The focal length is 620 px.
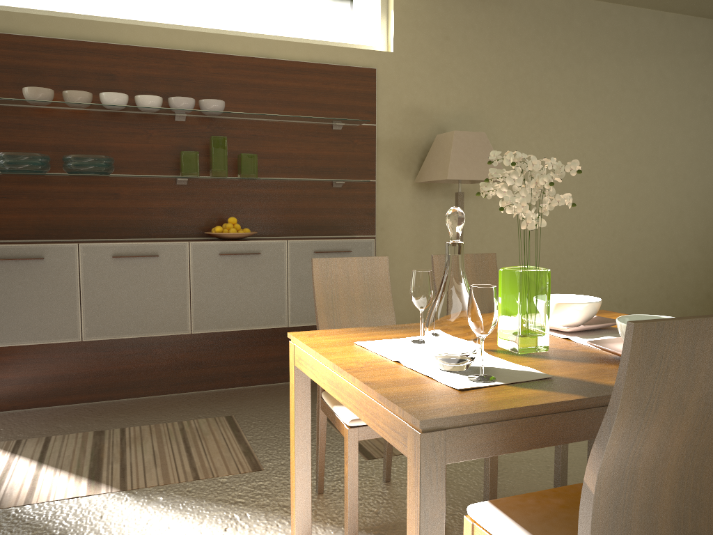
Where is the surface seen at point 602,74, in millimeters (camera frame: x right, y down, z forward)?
(2106, -1647, 5284)

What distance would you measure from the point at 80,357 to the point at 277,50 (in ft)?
7.89

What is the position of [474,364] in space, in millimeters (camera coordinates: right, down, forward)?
(322, 265, 1686)

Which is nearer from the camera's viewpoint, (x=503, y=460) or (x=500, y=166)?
(x=503, y=460)

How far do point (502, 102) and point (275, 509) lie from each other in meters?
3.67

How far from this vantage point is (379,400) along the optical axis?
4.67 feet

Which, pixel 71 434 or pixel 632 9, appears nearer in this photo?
pixel 71 434

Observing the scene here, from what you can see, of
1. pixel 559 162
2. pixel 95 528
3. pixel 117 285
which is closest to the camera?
pixel 559 162

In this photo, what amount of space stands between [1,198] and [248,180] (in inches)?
57.9

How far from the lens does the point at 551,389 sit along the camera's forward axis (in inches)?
57.6

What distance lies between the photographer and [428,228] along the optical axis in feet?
15.7

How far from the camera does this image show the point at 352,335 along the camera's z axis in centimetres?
211

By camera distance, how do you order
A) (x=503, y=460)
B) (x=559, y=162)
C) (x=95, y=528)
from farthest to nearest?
(x=503, y=460), (x=95, y=528), (x=559, y=162)

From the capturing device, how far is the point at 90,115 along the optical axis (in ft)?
12.5

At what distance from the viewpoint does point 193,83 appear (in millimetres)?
4023

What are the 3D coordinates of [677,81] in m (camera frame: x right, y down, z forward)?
(2.91, -1.68, 5.60)

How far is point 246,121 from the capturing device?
4166mm

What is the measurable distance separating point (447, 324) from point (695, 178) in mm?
5233

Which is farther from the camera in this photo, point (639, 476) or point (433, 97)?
point (433, 97)

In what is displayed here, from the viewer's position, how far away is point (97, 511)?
2506mm

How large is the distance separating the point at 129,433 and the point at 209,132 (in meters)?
1.95

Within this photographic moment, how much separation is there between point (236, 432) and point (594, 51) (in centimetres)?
425

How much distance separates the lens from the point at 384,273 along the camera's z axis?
273 centimetres
